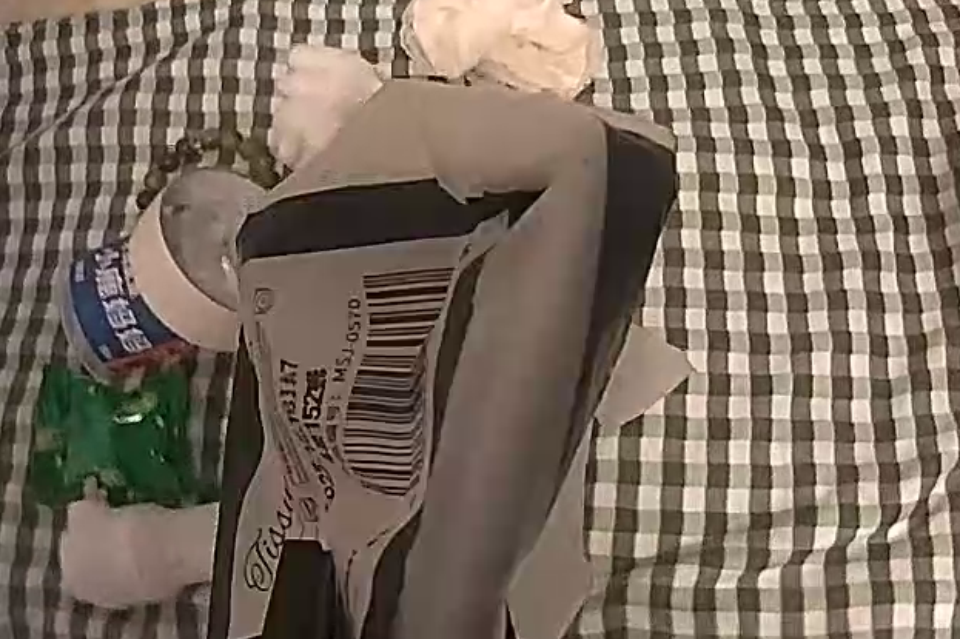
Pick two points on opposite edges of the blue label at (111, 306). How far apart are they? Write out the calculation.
Physical span ≈ 5.5 cm
Opposite edges: (80, 256), (150, 367)
Apparent span = √((150 - 80)² + (367 - 256)²) = 131 px
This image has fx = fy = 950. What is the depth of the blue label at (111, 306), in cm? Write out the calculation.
Distance from the camera = focal length × physical span / apparent span = 950 × 5.5 / 131 = 39.9 cm
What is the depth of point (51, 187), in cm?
46.0
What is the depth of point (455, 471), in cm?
9.1
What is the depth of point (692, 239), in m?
0.38
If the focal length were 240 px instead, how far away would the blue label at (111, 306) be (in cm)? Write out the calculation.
Distance from the camera = focal length × physical span / apparent span = 240 × 5.5 / 131 = 10.1 cm
